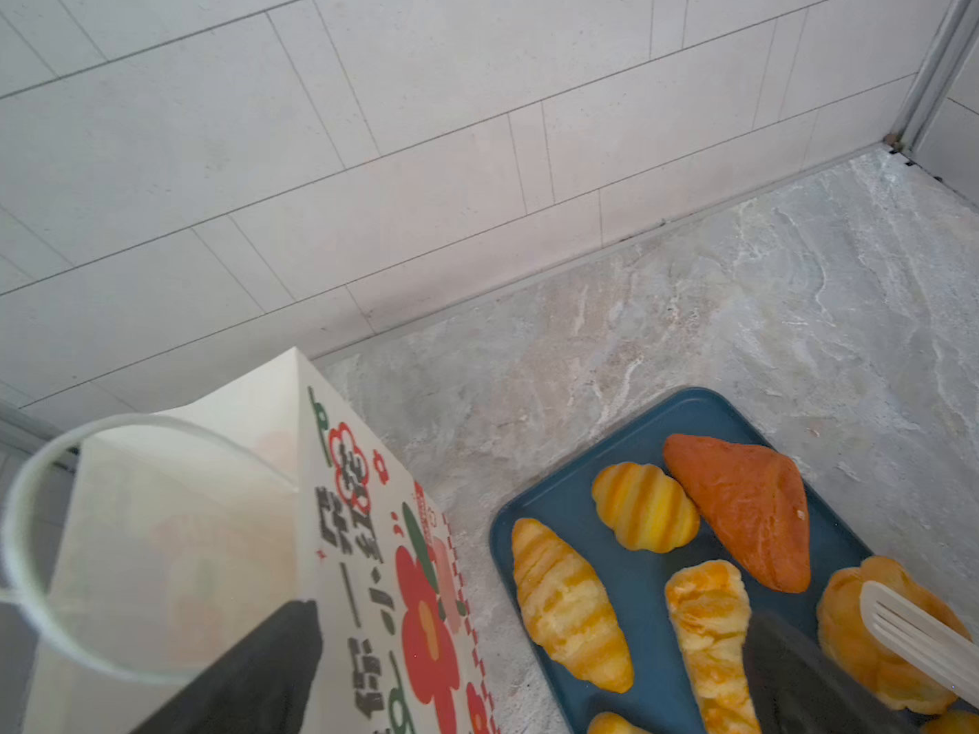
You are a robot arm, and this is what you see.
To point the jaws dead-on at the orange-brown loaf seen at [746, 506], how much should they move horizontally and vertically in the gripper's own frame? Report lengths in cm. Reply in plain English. The in-plane displacement from the gripper axis to the orange-brown loaf seen at [746, 506] amounts to 17.6cm to the right and 17.8cm down.
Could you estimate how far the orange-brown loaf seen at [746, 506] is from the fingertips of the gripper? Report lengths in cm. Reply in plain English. The separation between the fingertips and the orange-brown loaf seen at [746, 506] measures 33.3cm.
